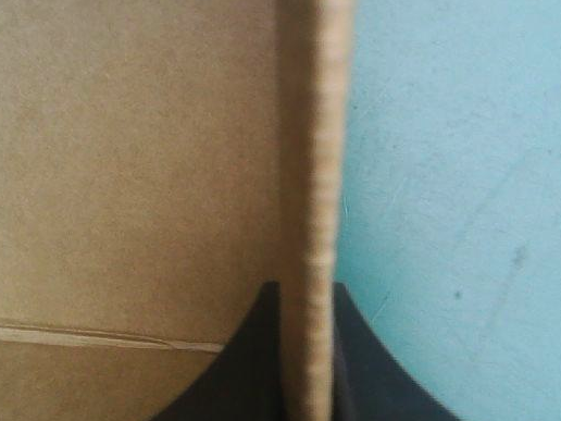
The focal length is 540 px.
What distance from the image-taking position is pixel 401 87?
0.29 meters

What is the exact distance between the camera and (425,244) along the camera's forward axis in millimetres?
290

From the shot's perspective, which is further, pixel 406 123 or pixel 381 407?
pixel 406 123

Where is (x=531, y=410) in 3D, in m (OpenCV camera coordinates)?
(0.129, 0.102, 0.280)

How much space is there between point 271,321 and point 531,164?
234mm

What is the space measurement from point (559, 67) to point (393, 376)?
26.2 cm

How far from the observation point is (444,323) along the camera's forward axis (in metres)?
0.29

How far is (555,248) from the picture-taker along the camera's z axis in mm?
282

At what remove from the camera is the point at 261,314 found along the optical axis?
10.2 cm

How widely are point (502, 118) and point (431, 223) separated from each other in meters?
0.07

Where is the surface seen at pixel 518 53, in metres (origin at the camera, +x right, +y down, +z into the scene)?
(0.130, -0.086, 0.287)

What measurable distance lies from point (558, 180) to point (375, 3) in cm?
13.8

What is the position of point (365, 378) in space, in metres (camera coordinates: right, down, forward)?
(0.013, 0.025, 0.082)

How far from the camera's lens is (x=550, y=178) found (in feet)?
0.93

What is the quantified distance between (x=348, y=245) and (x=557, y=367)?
12.3 centimetres

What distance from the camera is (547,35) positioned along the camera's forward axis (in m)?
0.29

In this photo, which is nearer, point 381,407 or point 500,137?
point 381,407

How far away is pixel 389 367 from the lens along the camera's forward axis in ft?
0.29

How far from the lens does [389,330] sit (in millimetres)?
290

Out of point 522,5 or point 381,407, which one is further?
point 522,5

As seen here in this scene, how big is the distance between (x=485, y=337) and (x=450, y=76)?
0.14 metres
